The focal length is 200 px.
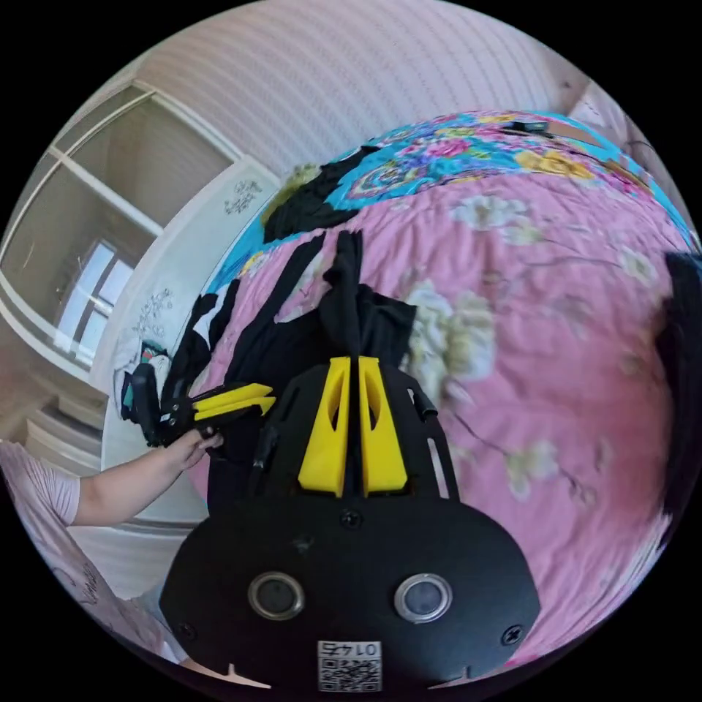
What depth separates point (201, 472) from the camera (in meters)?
0.421

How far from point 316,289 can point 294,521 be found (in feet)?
1.371

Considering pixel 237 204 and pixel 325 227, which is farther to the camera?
pixel 237 204

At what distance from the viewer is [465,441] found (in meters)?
0.178

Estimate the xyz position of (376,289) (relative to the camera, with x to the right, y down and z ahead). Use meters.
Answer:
(0.038, -0.113, 0.321)

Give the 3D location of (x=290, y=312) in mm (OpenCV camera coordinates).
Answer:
(-136, -101, 432)

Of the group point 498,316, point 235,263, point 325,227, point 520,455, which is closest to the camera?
point 520,455

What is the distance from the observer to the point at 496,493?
138 mm

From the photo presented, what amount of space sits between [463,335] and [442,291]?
0.073m

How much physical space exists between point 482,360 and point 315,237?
0.526m

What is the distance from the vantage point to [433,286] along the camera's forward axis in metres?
0.265

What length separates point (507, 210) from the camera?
229 mm

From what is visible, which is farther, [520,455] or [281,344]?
[281,344]

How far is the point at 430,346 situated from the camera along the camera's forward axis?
0.794ft

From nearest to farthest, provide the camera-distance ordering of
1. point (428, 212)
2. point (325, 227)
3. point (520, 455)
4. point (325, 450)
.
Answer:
point (325, 450)
point (520, 455)
point (428, 212)
point (325, 227)

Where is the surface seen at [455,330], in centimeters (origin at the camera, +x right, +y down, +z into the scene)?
(12.6, -3.4, 22.9)

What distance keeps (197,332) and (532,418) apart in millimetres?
834

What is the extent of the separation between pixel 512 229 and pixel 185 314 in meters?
1.435

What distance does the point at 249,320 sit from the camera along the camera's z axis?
0.531 m

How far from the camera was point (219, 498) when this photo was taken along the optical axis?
1.052ft

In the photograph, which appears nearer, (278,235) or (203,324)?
(203,324)

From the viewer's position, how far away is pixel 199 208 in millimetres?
927

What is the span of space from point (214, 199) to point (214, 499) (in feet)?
5.617
